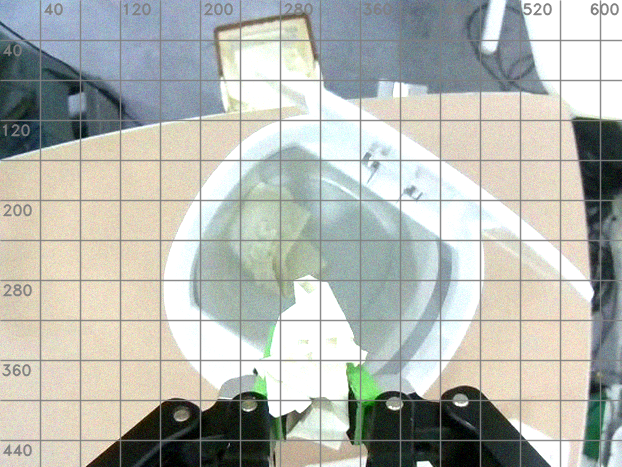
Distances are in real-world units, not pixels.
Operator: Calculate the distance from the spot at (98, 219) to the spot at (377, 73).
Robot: 111.1 cm
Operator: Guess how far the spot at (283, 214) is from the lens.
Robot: 30.4 cm
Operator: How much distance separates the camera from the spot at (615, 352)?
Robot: 123.3 cm
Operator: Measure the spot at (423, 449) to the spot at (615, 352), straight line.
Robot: 164.2 cm
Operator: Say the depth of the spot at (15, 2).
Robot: 114.9 cm
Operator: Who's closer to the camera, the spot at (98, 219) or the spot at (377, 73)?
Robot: The spot at (98, 219)
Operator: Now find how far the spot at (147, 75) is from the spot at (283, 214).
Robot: 111.7 cm
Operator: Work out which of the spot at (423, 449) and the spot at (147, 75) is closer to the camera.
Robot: The spot at (423, 449)
